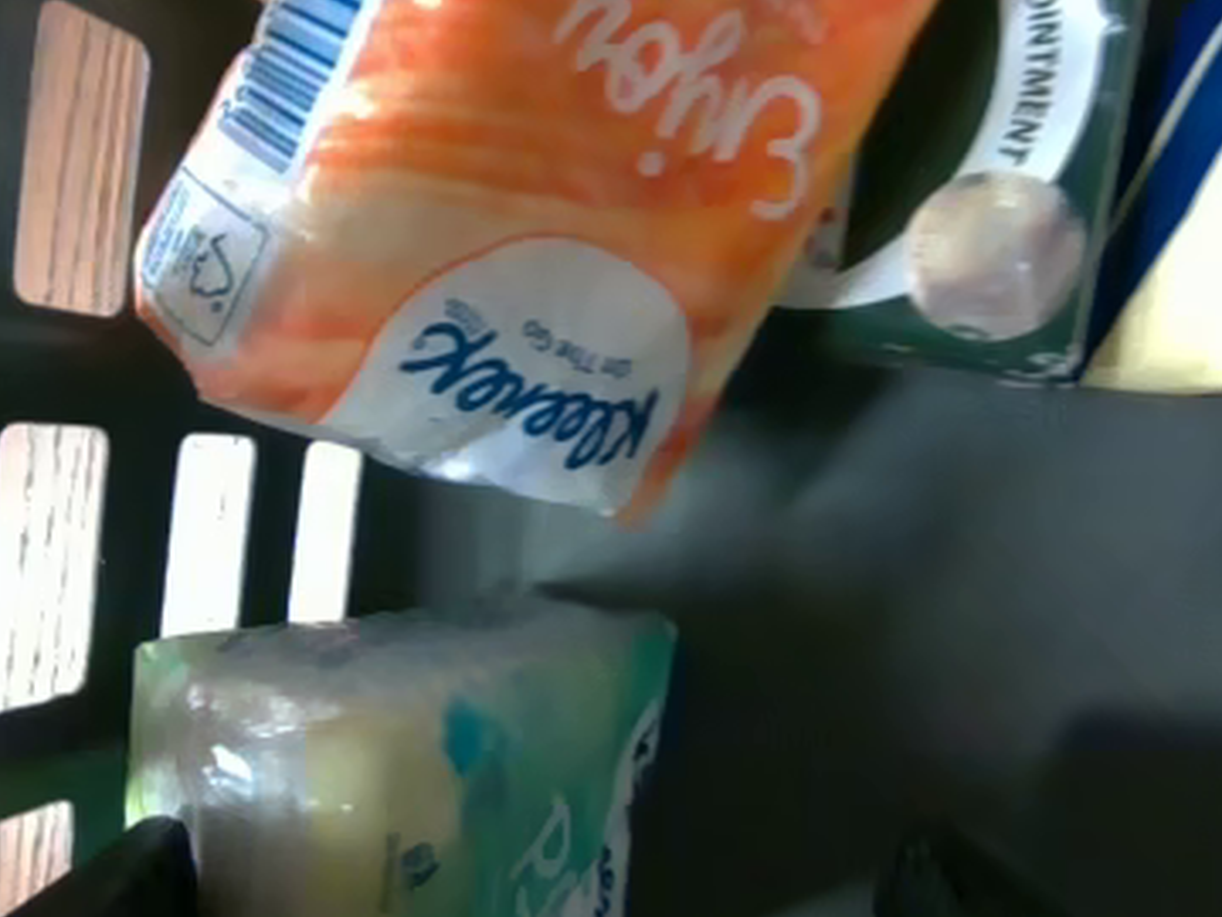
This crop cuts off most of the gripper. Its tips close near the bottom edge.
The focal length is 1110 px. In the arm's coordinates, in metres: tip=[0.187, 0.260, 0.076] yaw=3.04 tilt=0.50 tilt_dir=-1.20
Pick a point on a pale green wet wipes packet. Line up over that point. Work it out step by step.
Pale green wet wipes packet: at (398, 759)
Spot straight below the gripper: (553, 839)
Gap right in the image ≈ -0.008 m
Gap up in the image ≈ 0.012 m
Image right, in the arm's axes = (cos(yaw), sin(yaw)) = (cos(3.04), sin(3.04)) = (-0.995, 0.101)
Image up, in the arm's axes = (-sin(yaw), cos(yaw)) = (-0.101, -0.995)
Move = gap right × image right + gap up × image up = -0.008 × (-0.995, 0.101) + 0.012 × (-0.101, -0.995) = (0.007, -0.013) m
Goal = tip + move = (0.187, 0.260) + (0.007, -0.013) = (0.194, 0.247) m
Distance to move = √(0.007² + (-0.013)²) = 0.015 m
Already lined up (within 0.02 m)? 0.015 < 0.02, so yes
